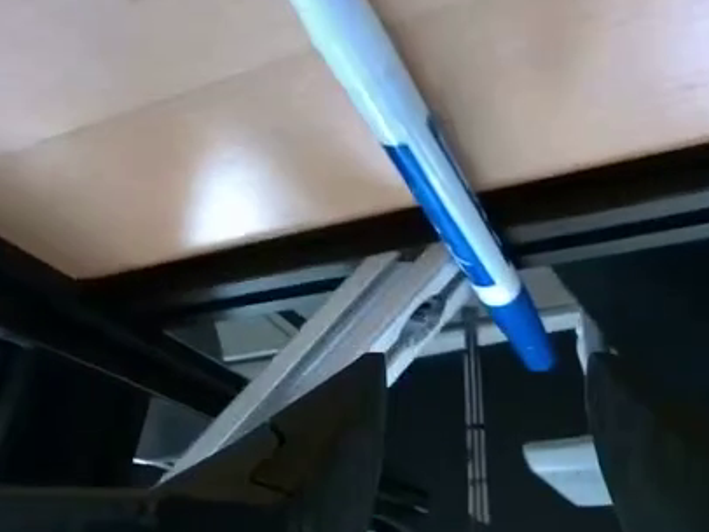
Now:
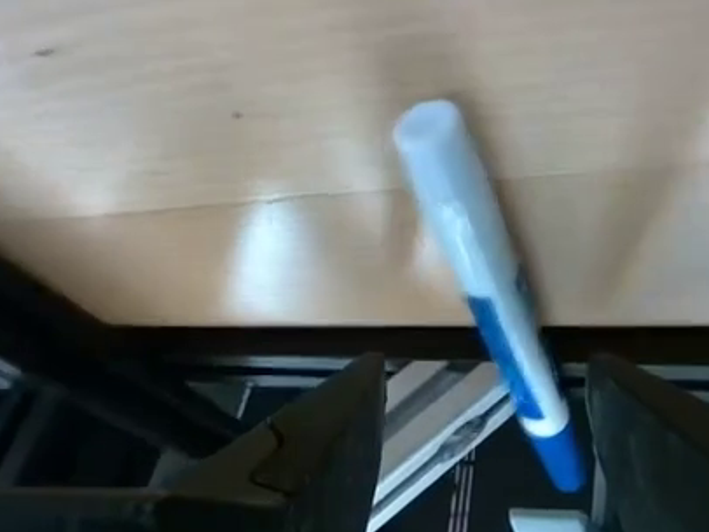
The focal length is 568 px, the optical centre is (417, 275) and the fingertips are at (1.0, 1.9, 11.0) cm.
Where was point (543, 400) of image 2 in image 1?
[490, 265]
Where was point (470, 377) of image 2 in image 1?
[419, 261]
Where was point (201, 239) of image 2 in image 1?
[144, 157]
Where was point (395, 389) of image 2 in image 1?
[349, 291]
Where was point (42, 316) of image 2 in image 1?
[10, 273]
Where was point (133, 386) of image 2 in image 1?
[116, 336]
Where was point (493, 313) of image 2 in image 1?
[412, 162]
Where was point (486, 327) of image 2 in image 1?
[413, 184]
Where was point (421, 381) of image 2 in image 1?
[373, 276]
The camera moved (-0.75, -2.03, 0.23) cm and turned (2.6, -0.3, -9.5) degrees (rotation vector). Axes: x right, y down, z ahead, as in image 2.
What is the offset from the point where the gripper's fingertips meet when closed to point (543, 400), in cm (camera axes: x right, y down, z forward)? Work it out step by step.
Match in image 1: (490, 265)
Lens distortion: small
Corrected for the turn = (490, 265) rotated by (-2.6, 0.3, 9.5) degrees = (492, 303)
Parallax in y = 303 - 400 = -97 px
Pixels from centre = 303 - 275 = 28 px
Depth = (focal length · move down - pixels from centre · move ahead) / parallax = (568 · (-2.03) - 28 · 0.23) / (-97) = (-1153.04 - 6.44) / (-97) = -1159.48 / (-97) = 12.0 cm
Right of the camera = (x - centre x) · depth / focal length = (543 - 417) · 12.0 / 568 = 2.7 cm
Down from the camera = (y - centre y) · depth / focal length = (400 - 275) · 12.0 / 568 = 2.6 cm
Offset = (right, down, depth) - fingertips = (2.7, 2.6, 12.0) - (1.0, 1.9, 11.0) = (1.7, 0.7, 1.0) cm
Between the fingers? maybe
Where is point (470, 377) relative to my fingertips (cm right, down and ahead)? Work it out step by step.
Match in image 1: (419, 261)
Lens distortion: small
Corrected for the turn = (419, 261) rotated by (-2.6, 0.3, 9.5) degrees = (422, 287)
Parallax in y = 287 - 377 = -90 px
Pixels from centre = 287 - 275 = 12 px
Depth = (focal length · move down - pixels from centre · move ahead) / parallax = (568 · (-2.03) - 12 · 0.23) / (-90) = (-1153.04 - 2.76) / (-90) = -1155.8 / (-90) = 12.8 cm
Right of the camera = (x - centre x) · depth / focal length = (470 - 417) · 12.8 / 568 = 1.2 cm
Down from the camera = (y - centre y) · depth / focal length = (377 - 275) · 12.8 / 568 = 2.3 cm
Offset = (right, down, depth) - fingertips = (1.2, 2.3, 12.8) - (1.0, 1.9, 11.0) = (0.2, 0.4, 1.8) cm
Between the fingers? no
